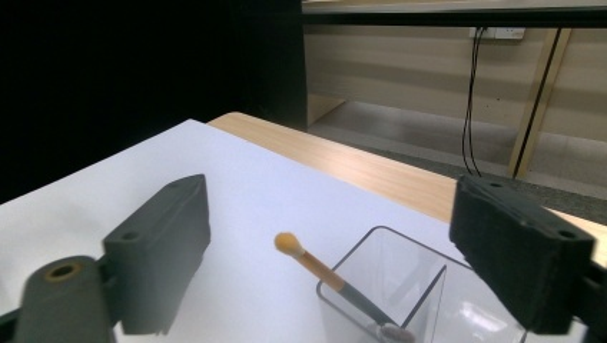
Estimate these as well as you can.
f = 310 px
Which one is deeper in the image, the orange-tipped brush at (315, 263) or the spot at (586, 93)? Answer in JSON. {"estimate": "spot at (586, 93)"}
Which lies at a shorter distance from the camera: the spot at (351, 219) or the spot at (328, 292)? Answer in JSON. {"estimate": "spot at (328, 292)"}
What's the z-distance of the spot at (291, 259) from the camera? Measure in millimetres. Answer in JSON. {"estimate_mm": 303}
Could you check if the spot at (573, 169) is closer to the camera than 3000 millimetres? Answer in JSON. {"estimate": true}
